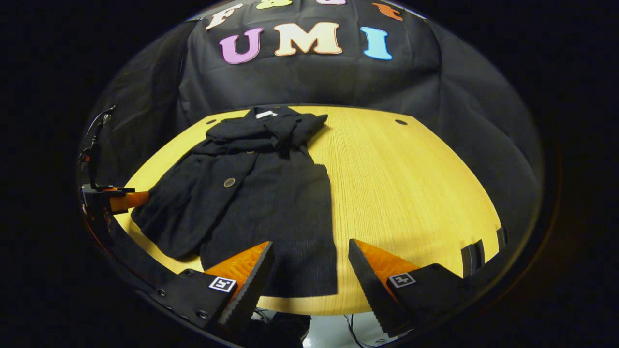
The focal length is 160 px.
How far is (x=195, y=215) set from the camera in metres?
0.201

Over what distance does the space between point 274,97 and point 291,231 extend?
2.912 feet

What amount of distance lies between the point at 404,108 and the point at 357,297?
1.065 m

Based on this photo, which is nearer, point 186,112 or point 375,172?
point 375,172

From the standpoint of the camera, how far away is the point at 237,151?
332 mm

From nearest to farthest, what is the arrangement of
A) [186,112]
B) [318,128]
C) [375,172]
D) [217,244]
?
[217,244], [375,172], [318,128], [186,112]

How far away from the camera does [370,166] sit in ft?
0.987

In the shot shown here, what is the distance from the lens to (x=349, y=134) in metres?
0.416

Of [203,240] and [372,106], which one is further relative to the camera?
[372,106]

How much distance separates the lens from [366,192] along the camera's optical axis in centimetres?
24.8

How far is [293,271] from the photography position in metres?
0.157

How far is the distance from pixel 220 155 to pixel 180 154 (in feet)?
0.719

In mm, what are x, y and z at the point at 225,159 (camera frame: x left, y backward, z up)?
(176, -309, 74)

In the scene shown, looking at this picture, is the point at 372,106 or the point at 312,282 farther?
the point at 372,106

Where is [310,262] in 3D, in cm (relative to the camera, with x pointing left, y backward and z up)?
(-0.5, -16.5, -9.5)

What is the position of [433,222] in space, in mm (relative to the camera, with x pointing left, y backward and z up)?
(-206, -192, -62)

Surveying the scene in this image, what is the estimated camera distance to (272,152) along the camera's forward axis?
13.34 inches

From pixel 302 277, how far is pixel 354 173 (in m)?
0.219

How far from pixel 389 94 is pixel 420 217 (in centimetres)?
87.4

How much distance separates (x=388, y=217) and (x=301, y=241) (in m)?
0.131

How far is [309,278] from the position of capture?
0.495 ft

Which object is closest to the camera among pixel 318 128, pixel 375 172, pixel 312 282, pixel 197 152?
pixel 312 282

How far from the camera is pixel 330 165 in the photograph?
30.7 cm
